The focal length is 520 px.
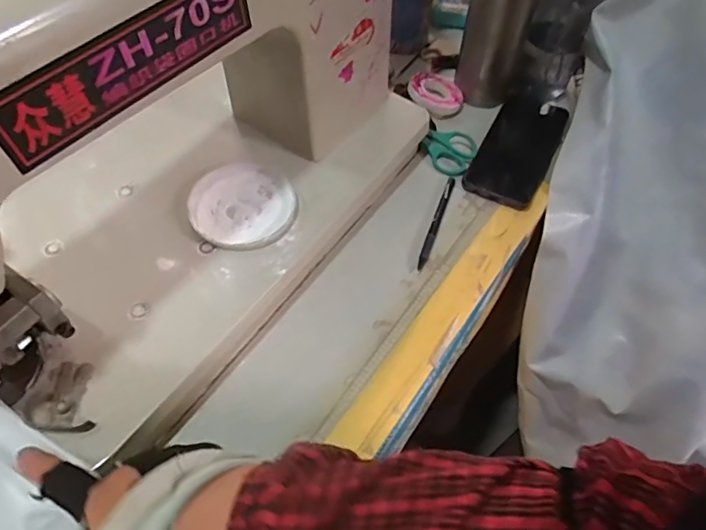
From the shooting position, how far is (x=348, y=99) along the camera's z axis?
1.621 ft

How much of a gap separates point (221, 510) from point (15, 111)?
220 millimetres

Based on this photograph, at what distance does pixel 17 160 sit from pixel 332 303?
277mm

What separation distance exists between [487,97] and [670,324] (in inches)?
13.44

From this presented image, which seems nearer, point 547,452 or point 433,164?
point 433,164

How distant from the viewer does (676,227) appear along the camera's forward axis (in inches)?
20.86

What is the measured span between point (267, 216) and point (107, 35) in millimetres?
215

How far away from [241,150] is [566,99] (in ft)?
1.358

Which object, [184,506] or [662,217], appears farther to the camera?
[662,217]

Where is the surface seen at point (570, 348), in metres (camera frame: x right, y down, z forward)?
(0.260, 0.100, 0.605)

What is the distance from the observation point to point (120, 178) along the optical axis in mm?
502

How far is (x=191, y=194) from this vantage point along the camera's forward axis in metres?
0.485

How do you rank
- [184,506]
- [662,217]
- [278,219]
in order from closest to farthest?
[184,506]
[278,219]
[662,217]

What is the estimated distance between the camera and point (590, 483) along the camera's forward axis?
25.7cm

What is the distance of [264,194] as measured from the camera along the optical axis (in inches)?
19.25

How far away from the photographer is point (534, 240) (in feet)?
1.871

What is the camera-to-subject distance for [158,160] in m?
0.511

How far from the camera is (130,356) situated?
411 mm

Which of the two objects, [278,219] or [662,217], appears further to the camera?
[662,217]

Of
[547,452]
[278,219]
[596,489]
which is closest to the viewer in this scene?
[596,489]

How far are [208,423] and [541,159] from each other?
0.560m

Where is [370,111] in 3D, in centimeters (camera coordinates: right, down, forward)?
(1.9, -15.8, 54.0)

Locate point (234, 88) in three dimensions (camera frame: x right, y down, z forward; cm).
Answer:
(-11.1, -16.7, 50.7)
